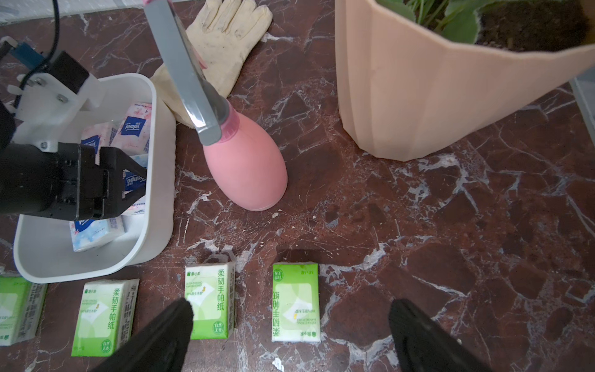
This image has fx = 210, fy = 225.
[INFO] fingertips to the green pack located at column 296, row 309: Right by 0.5 centimeters, down by 12.2 centimeters, forward by 8.4 centimeters.
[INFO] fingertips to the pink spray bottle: Left by 4.3 centimeters, up by 3.1 centimeters, forward by 11.0 centimeters.
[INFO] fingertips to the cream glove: Left by 11.5 centimeters, up by 15.9 centimeters, forward by 38.6 centimeters.
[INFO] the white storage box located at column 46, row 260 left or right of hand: Left.
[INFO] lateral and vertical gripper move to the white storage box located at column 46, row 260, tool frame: Left by 30.1 centimeters, down by 10.1 centimeters.
